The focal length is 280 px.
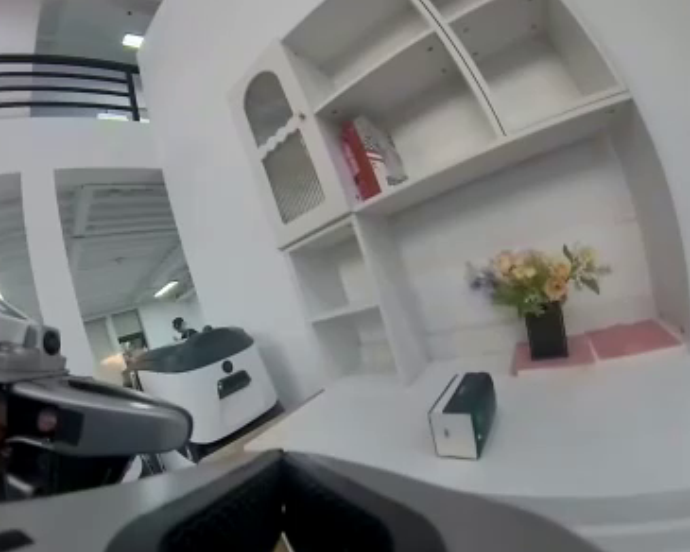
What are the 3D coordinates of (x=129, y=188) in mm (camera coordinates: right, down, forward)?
(-1693, -772, 1891)

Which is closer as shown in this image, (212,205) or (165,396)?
(165,396)

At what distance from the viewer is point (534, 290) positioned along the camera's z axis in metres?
0.565

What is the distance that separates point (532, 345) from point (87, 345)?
190.5cm

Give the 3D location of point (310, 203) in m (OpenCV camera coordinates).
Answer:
(-0.098, -0.218, 0.845)

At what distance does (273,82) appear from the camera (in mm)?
840

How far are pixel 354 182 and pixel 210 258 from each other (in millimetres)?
1139

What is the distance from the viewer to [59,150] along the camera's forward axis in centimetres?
121.3

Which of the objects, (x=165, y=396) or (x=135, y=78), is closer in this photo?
(x=165, y=396)

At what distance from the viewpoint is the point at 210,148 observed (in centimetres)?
143.8

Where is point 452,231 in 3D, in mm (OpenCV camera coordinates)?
(336, -141, 894)

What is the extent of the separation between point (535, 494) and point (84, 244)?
3794mm

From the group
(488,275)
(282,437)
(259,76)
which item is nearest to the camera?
(282,437)

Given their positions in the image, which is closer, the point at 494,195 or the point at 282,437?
the point at 282,437

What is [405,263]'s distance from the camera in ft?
3.234

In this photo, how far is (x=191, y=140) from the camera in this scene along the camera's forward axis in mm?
1532

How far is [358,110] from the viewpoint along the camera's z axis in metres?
0.854

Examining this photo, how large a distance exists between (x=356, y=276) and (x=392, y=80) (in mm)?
660

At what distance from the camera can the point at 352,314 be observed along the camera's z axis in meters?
1.119

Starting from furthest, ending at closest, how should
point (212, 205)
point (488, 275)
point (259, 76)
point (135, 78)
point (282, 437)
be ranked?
point (135, 78) > point (212, 205) > point (259, 76) > point (488, 275) > point (282, 437)

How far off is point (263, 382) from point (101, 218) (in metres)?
2.510

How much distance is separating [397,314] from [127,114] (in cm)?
264.2

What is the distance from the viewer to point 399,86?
790mm
